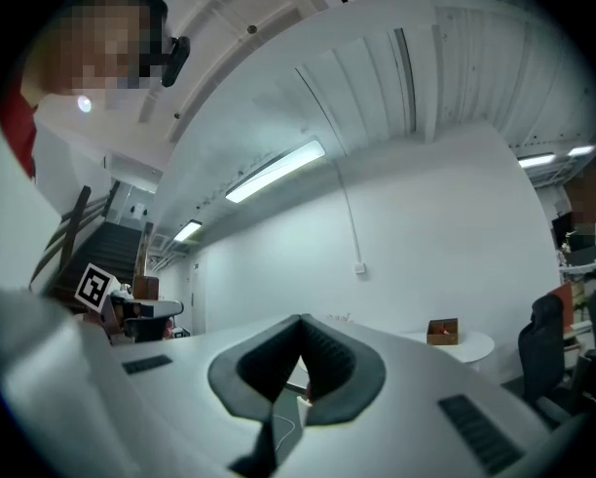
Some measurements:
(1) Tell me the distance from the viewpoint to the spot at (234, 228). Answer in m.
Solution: about 2.510 m
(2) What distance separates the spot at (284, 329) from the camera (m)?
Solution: about 0.092 m
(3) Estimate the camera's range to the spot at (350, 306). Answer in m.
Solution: about 1.177 m
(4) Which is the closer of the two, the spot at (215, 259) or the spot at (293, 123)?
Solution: the spot at (293, 123)
